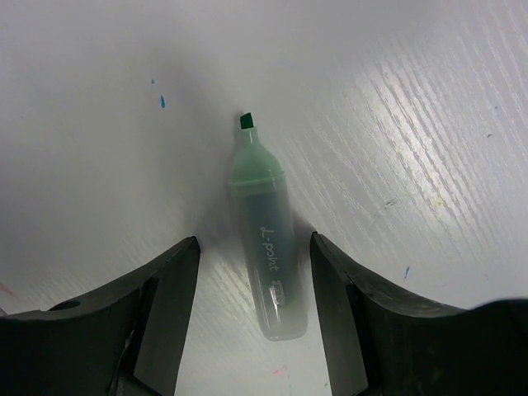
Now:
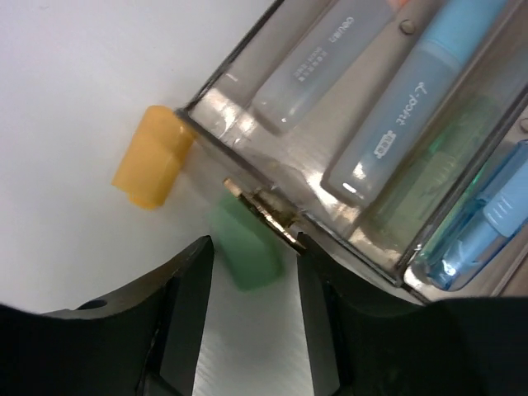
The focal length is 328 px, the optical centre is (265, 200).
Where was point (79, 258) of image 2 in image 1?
out of view
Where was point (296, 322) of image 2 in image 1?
out of view
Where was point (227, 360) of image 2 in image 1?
out of view
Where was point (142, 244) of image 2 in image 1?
out of view
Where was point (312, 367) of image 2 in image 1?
on the gripper
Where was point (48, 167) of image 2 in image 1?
out of view
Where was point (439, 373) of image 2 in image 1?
on the gripper
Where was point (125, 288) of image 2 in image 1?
on the gripper
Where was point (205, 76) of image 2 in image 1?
out of view
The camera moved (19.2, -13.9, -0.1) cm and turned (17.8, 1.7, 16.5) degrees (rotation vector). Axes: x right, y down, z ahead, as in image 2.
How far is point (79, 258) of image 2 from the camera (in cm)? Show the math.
In image 1: out of view, so can't triangulate
Estimated depth ≈ 14.7 cm
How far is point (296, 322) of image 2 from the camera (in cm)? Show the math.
In image 1: out of view, so can't triangulate
Estimated depth ≈ 15.3 cm
